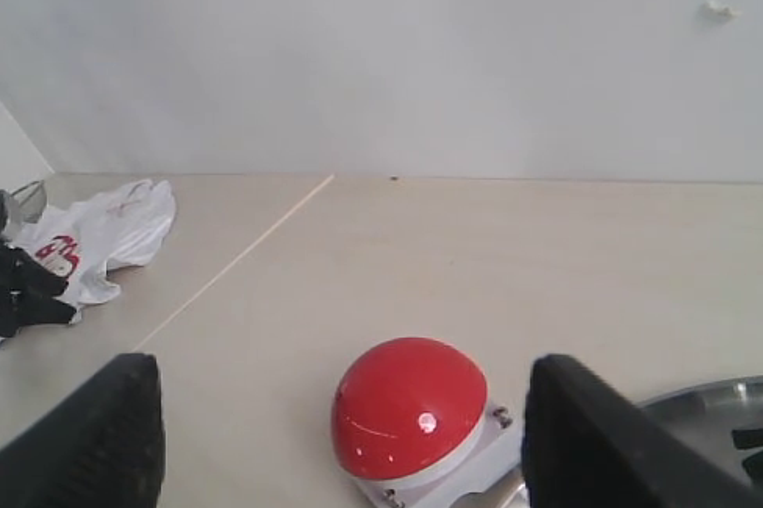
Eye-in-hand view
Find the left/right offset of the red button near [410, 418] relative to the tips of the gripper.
3.7cm right

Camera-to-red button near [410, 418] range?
38.5cm

